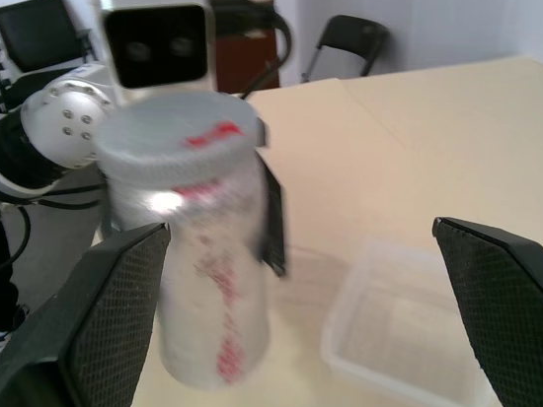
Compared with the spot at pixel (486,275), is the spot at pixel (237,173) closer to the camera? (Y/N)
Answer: N.
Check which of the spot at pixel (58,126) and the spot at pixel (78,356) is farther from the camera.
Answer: spot at pixel (58,126)
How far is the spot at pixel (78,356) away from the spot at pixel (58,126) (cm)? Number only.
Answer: 22.9
